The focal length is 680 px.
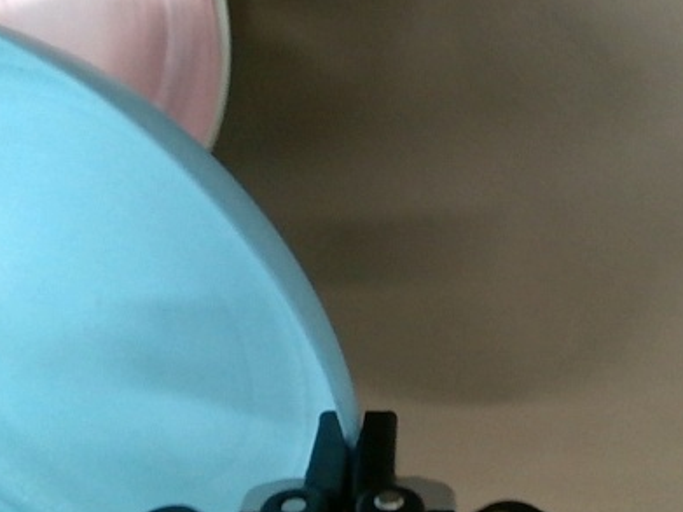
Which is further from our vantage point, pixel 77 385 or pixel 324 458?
pixel 77 385

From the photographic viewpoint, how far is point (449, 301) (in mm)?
271

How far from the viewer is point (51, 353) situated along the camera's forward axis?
219mm

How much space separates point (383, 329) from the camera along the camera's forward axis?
0.942 feet

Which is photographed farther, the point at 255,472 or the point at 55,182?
the point at 255,472

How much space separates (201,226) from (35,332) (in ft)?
0.269

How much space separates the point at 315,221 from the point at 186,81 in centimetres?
7.2

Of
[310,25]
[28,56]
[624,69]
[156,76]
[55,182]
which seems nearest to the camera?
[28,56]

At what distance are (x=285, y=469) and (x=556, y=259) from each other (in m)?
0.122

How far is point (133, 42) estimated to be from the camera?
9.75 inches

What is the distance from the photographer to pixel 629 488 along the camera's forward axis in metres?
0.292

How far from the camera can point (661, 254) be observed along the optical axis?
0.232 metres

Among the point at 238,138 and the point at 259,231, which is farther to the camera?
the point at 238,138

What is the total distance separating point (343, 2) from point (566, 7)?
7.3 centimetres

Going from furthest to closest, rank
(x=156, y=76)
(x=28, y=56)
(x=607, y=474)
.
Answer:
1. (x=607, y=474)
2. (x=156, y=76)
3. (x=28, y=56)

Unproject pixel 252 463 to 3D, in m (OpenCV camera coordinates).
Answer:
(-0.025, 0.060, 0.206)

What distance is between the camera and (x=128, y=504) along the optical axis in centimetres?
22.9

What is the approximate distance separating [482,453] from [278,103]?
180mm

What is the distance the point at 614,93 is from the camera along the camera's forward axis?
0.208 metres

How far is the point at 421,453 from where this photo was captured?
318mm

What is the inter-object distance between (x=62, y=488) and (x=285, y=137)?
0.141 meters

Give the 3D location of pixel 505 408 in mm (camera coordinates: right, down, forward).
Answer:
(71, 65, 292)

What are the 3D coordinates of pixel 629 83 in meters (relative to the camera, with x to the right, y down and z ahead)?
(0.092, -0.055, 0.204)
